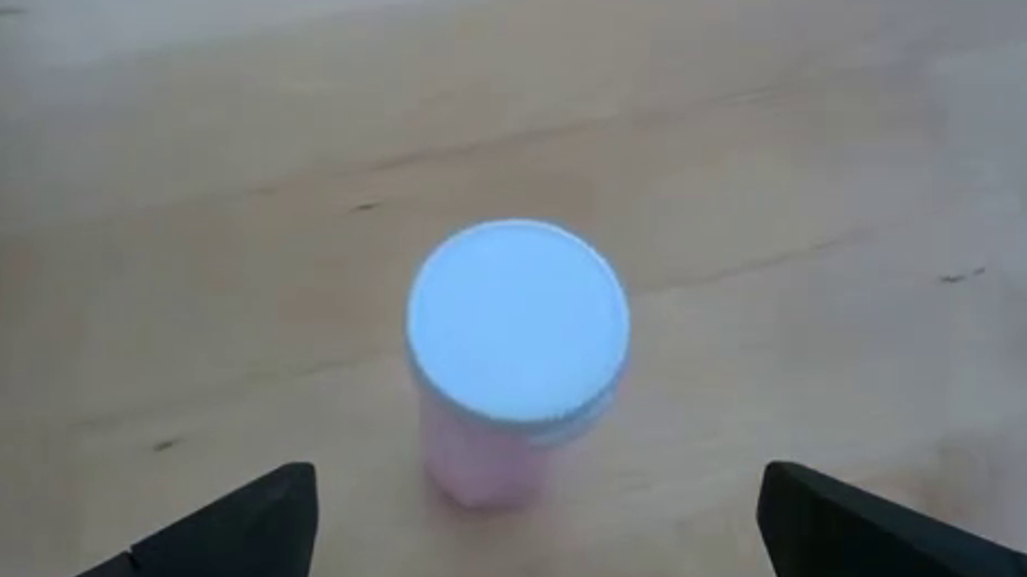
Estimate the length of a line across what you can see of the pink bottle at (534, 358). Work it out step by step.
Physical size: about 2.5 cm
Edge pixels: (416, 376), (628, 345)
Apparent size = sqrt((628 - 416)^2 + (376 - 345)^2) = 214 px
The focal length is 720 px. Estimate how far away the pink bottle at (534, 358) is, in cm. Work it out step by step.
Depth = focal length * physical size / apparent size = 720 * 2.5 / 214 = 8.4 cm
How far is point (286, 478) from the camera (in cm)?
9.6
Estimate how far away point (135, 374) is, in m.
0.146
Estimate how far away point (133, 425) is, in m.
0.142
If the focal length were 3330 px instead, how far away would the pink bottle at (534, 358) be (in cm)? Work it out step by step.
Depth = focal length * physical size / apparent size = 3330 * 2.5 / 214 = 38.9 cm
